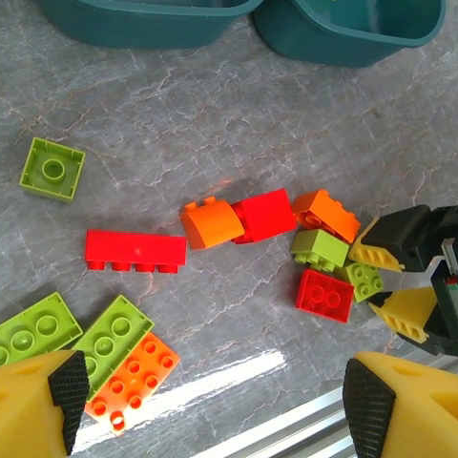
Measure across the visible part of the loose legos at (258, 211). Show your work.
True size ≈ 3.2 cm
Opposite edges: (254, 197), (267, 239)
Size in the image = √((267 − 254)² + (239 − 197)²) = 44 px
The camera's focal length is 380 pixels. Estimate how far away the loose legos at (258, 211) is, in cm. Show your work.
Depth = focal length × true size ÷ size in the image = 380 × 3.2 ÷ 44 = 27.6 cm
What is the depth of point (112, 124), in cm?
26.9
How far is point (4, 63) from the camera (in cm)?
24.7
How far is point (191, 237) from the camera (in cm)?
27.3
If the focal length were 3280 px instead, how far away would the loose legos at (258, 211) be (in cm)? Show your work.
Depth = focal length × true size ÷ size in the image = 3280 × 3.2 ÷ 44 = 238.5 cm
